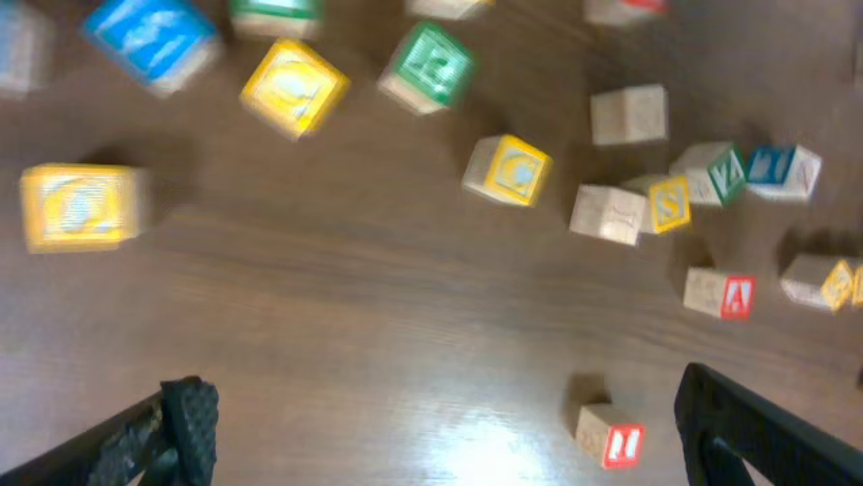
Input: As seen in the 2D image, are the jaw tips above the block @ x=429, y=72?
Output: no
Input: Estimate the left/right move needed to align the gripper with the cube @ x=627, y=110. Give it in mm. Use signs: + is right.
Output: +115
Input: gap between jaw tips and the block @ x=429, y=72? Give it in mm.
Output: 165
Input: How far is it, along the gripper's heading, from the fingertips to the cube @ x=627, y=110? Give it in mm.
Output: 192
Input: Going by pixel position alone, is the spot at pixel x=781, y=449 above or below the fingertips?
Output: below
